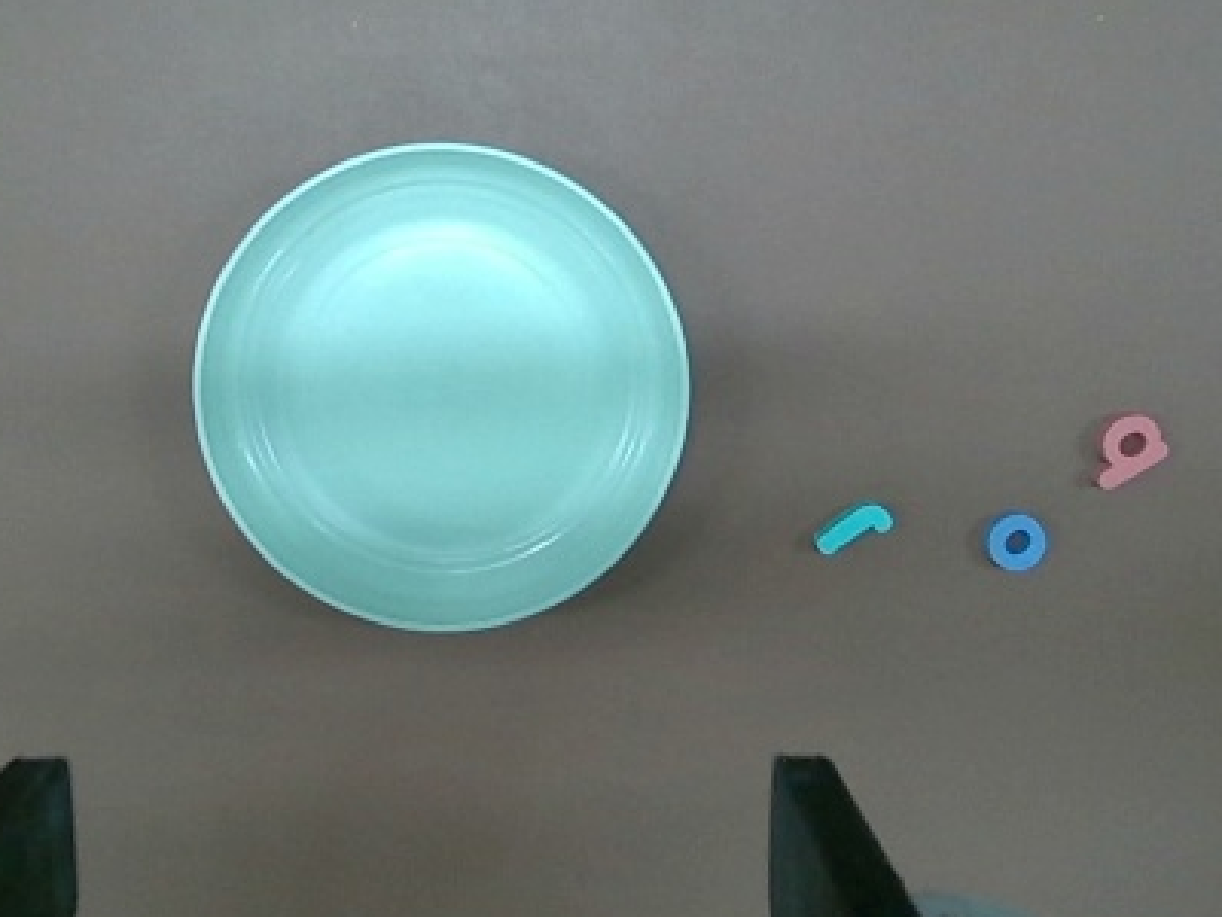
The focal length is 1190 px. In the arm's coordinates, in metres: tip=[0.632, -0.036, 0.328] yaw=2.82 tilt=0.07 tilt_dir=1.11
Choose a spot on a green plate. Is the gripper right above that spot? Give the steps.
Green plate: pixel (440, 367)
Spot straight below the gripper: (483, 362)
Offset right in the picture ≈ -0.018 m
Offset up in the picture ≈ -0.002 m
Picture right, in the arm's axes = (cos(yaw), sin(yaw)) = (cos(2.82), sin(2.82)) = (-0.949, 0.316)
Picture up, in the arm's axes = (-sin(yaw), cos(yaw)) = (-0.316, -0.949)
Move = offset right · picture right + offset up · picture up = -0.018 · (-0.949, 0.316) + (-0.002) · (-0.316, -0.949) = (0.018, -0.004) m
Goal = tip + move = (0.632, -0.036) + (0.018, -0.004) = (0.650, -0.040) m
Distance to move = √(0.018² + (-0.004)²) = 0.018 m
Lined up (within 0.02 m)? 0.018 < 0.02, so yes
